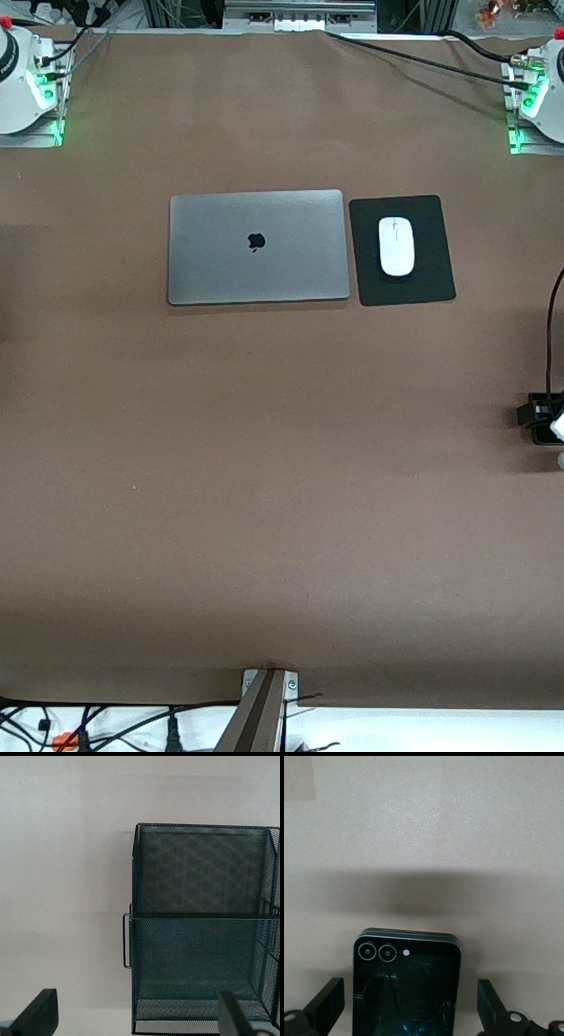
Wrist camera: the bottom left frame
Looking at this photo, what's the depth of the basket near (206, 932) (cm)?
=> 54.9 cm.
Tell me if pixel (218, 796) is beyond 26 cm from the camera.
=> Yes.
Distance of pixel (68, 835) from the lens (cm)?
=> 52.6 cm.
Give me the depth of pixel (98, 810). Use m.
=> 0.513 m.
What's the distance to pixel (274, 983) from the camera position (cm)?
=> 43.8 cm.
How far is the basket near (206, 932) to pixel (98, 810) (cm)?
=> 31.7 cm.
